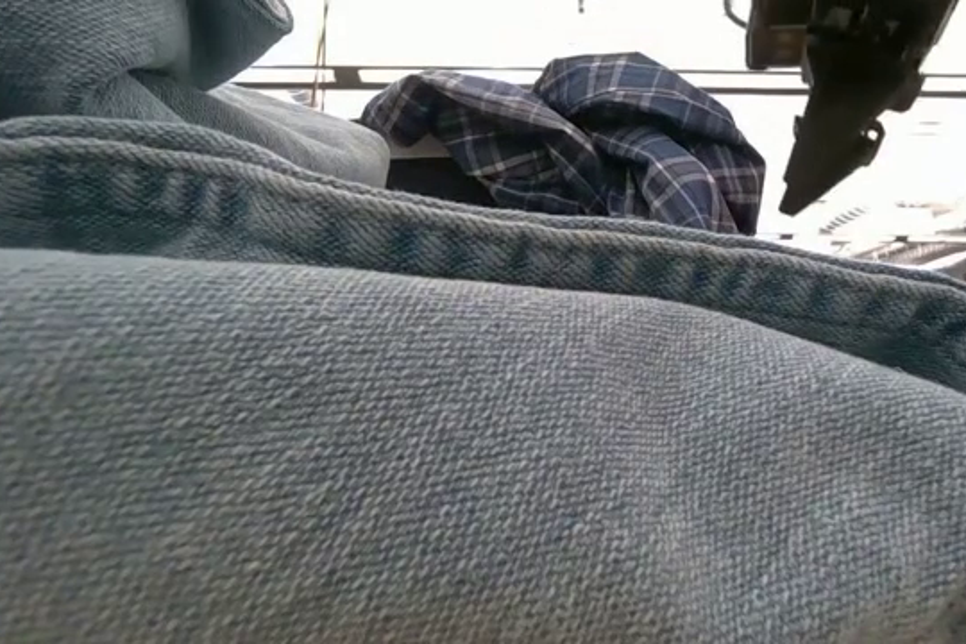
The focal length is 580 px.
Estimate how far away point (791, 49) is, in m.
0.393
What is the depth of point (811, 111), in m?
0.341
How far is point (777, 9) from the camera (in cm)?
36.8
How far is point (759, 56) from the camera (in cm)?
40.8
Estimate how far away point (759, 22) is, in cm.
37.6
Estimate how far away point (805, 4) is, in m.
0.359
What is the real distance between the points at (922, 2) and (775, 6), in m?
0.102
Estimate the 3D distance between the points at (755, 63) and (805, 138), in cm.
10.6
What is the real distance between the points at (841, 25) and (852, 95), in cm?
5.2
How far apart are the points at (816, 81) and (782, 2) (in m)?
0.064
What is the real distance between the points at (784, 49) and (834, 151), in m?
0.103
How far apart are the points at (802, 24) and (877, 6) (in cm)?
8.4
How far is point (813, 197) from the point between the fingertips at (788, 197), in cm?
3.2
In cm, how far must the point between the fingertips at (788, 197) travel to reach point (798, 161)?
3.4
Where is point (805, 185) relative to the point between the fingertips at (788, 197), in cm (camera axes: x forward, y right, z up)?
2.2, 2.2, 1.3
